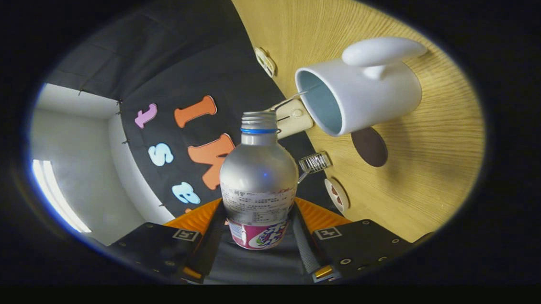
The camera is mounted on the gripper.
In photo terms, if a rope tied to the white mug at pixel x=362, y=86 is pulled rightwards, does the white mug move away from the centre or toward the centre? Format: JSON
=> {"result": "away from the centre"}
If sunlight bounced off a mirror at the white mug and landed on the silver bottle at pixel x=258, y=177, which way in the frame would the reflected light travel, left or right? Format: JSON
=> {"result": "left"}
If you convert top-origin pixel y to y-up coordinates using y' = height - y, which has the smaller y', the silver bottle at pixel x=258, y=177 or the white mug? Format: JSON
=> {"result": "the silver bottle"}
